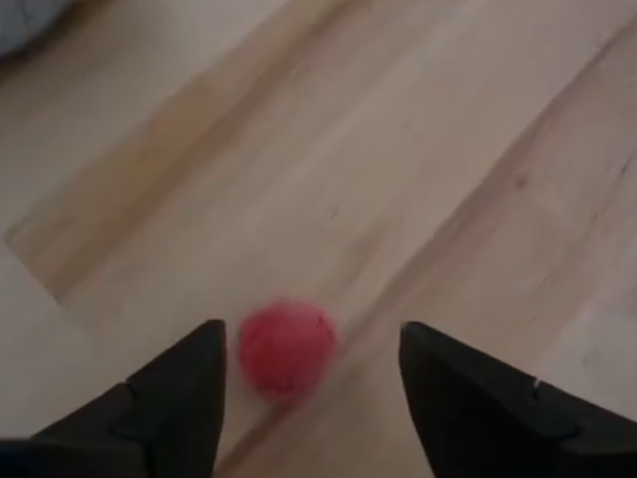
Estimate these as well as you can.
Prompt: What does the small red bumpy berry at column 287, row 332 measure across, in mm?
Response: Around 26 mm, I'd say.

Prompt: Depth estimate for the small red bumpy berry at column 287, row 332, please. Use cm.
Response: About 12.8 cm from the camera.

